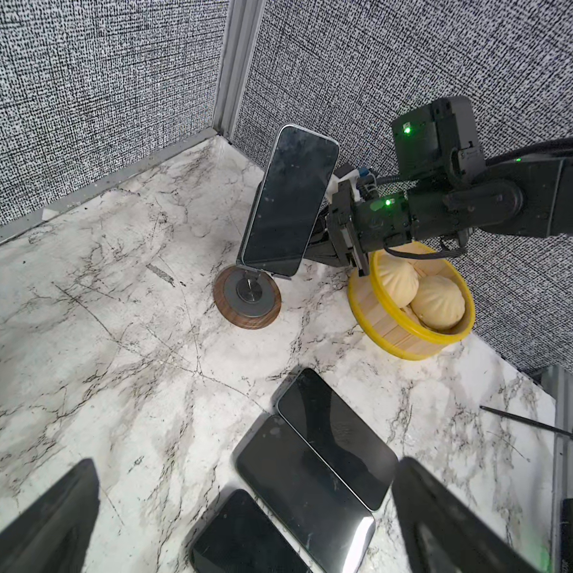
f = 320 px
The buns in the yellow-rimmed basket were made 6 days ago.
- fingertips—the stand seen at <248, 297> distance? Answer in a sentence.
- The gap is 330 mm.
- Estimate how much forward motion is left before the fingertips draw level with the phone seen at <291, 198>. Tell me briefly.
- About 288 mm.
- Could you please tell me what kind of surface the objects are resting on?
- A white, marble-patterned tabletop
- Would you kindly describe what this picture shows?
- A black robot arm reaches towards a phone on a round-based stand, with a yellow-rimmed basket of buns and several dark, flat devices nearby on a marble-patterned surface.
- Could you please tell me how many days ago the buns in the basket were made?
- The buns were made 6 days ago.
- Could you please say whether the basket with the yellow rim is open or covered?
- Open, with no lid on
